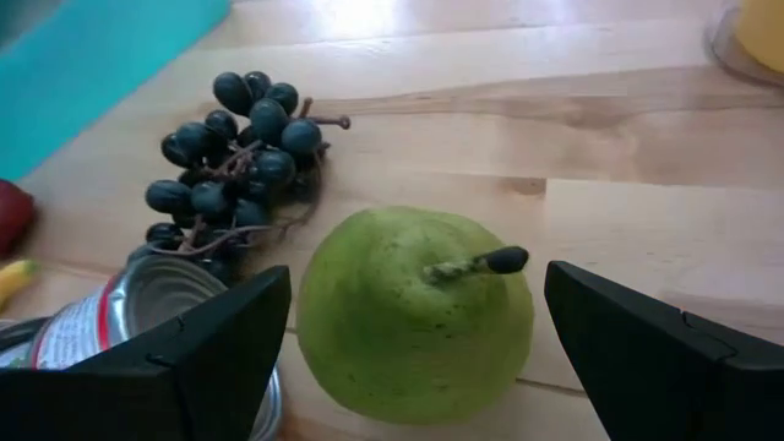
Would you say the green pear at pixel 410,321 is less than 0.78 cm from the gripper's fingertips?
no
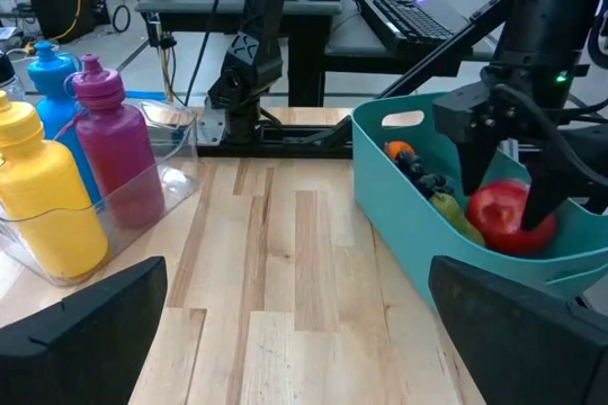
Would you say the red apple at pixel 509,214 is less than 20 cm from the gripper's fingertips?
no
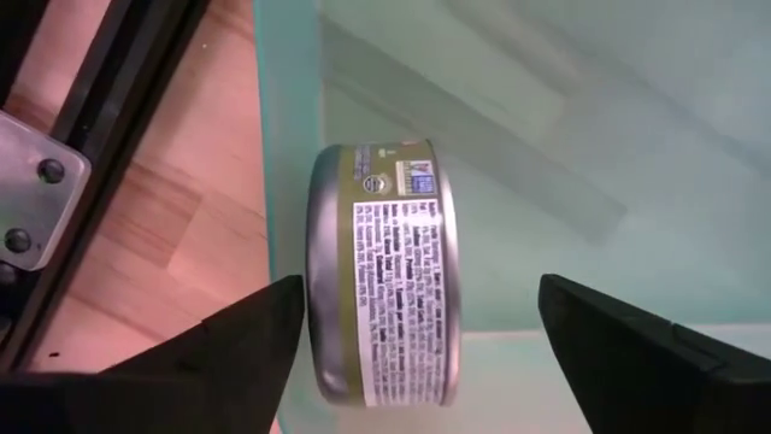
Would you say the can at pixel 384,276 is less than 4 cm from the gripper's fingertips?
yes
